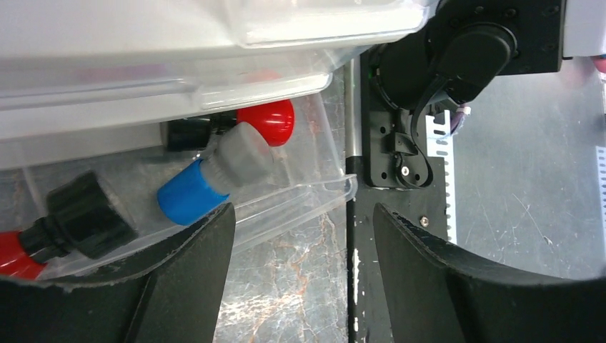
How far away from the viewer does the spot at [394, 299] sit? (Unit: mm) I'd say 114 mm.
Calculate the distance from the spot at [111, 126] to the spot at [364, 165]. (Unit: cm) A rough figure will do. Best guess: 19 cm.
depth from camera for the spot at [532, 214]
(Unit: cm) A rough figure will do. The camera is 38 cm from the spot at [532, 214].
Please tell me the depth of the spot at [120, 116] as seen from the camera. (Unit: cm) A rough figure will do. Depth: 12 cm.
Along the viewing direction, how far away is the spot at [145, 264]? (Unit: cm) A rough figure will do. It's 8 cm away.
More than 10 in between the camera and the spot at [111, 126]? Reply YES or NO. NO
